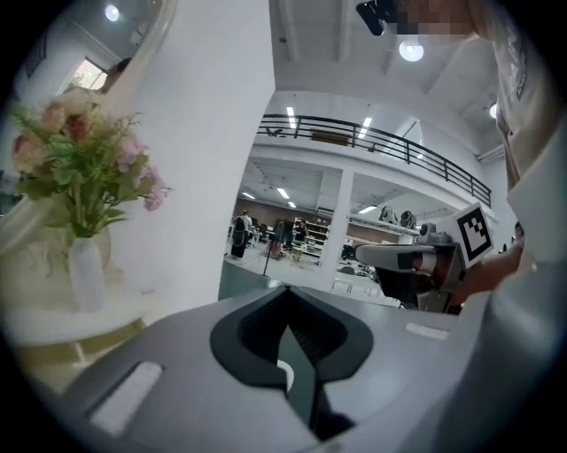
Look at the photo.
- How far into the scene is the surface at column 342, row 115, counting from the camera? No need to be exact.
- 334 centimeters
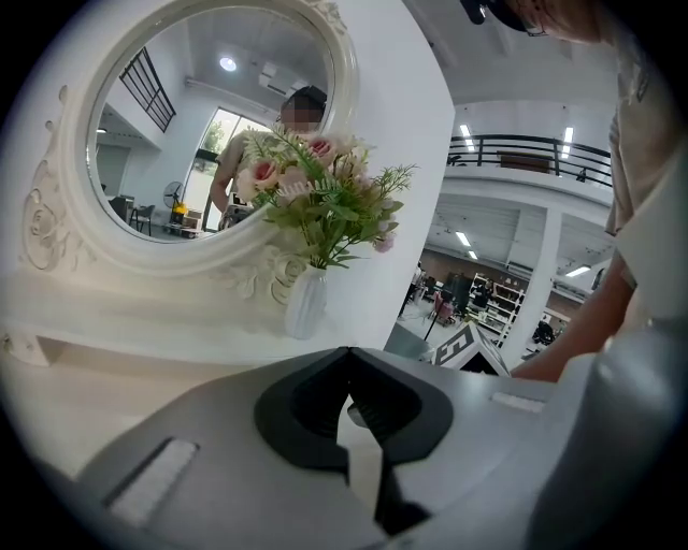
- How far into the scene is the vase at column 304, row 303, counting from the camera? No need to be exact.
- 24 centimeters
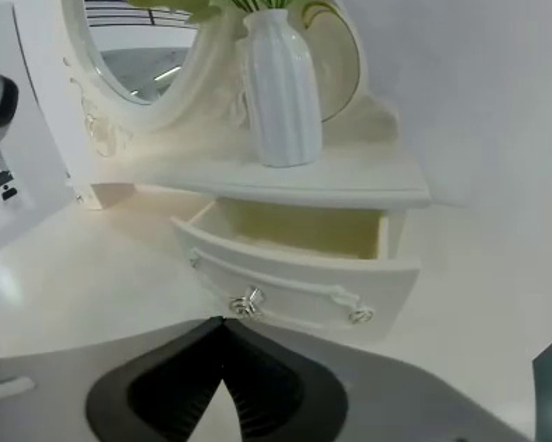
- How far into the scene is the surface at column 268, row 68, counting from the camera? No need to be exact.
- 13 centimeters
